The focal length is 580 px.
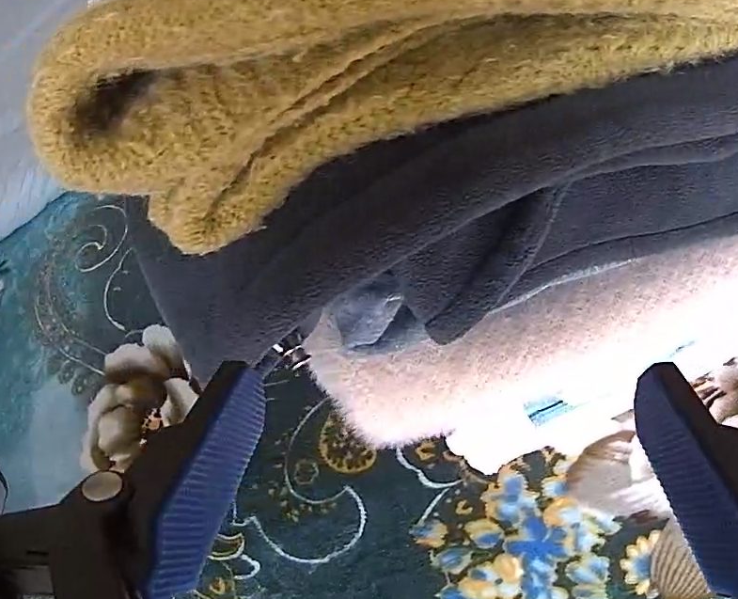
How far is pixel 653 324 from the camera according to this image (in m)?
0.199

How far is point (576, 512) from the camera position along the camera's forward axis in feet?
0.942

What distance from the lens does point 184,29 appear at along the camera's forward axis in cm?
10.2

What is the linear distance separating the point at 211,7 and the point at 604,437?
0.954ft

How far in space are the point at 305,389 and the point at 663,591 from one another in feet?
0.822

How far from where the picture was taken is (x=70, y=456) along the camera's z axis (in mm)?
419

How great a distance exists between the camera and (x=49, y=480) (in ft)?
1.366

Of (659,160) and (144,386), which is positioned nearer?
(659,160)

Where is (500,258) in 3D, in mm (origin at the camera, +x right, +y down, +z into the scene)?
(36, -11, 155)

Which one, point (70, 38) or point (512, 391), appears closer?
point (70, 38)

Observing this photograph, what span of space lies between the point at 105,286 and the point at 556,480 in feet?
1.367

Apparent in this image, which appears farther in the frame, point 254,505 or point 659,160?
point 254,505

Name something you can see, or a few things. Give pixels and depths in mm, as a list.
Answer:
- pale pink garment [597, 312]: 200 mm

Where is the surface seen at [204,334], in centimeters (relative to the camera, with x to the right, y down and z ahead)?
(-5.2, 1.2, 18.0)

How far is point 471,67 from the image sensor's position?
0.425ft

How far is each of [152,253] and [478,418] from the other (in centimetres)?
14.0

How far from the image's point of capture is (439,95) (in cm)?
13.1

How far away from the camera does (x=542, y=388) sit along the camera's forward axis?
212 millimetres
